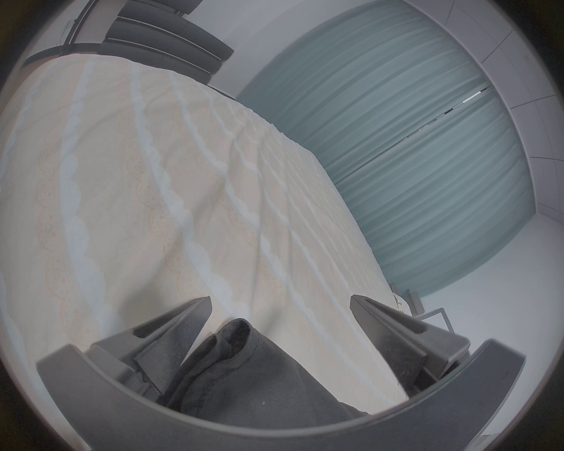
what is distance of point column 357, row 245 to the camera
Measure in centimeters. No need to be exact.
That's 66 centimeters.

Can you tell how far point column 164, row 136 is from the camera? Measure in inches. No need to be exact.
Estimated at 5 inches.

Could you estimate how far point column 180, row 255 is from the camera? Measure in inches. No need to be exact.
Close to 4 inches.

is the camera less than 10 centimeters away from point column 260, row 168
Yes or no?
no

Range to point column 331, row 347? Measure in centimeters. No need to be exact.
It's about 17 centimeters away.

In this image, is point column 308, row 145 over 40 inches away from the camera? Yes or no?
yes

